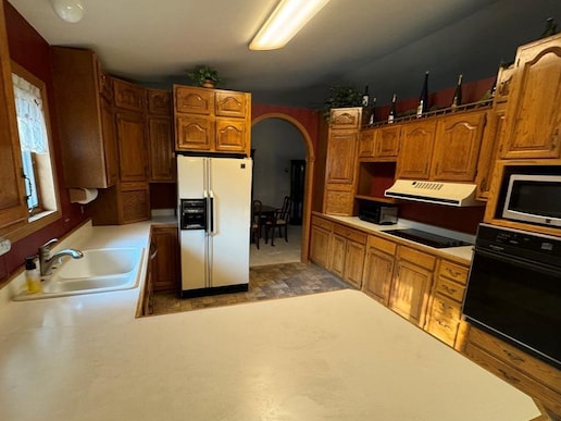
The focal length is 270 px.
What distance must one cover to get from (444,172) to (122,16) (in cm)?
303

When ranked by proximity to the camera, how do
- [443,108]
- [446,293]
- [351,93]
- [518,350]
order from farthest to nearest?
[351,93] → [443,108] → [446,293] → [518,350]

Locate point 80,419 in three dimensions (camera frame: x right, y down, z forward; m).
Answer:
(-0.51, 0.53, 0.61)

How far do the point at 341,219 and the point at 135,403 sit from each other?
11.2 feet

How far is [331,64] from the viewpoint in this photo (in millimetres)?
3289

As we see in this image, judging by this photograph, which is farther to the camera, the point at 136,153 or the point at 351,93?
the point at 351,93

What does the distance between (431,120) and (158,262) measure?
134 inches

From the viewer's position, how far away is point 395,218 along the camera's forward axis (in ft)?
11.9

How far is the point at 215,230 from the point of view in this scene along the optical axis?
3.10 meters

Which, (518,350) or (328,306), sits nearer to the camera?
(328,306)

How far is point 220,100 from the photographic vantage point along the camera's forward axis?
10.3 feet

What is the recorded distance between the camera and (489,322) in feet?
6.73

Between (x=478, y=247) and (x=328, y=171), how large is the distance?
225 centimetres

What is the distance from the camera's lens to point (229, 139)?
3.23 metres

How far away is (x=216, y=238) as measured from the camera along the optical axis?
3.14 m

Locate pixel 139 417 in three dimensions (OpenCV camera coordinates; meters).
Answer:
(-0.36, 0.53, 0.62)

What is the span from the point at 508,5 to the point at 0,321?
143 inches

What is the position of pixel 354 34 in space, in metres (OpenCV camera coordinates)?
(0.64, -1.55, 2.55)

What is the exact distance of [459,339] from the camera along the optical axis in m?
2.27

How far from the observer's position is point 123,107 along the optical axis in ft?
9.77

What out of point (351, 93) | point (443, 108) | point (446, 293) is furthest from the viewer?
point (351, 93)

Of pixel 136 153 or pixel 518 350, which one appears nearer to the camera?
pixel 518 350

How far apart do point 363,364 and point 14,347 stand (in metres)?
1.24
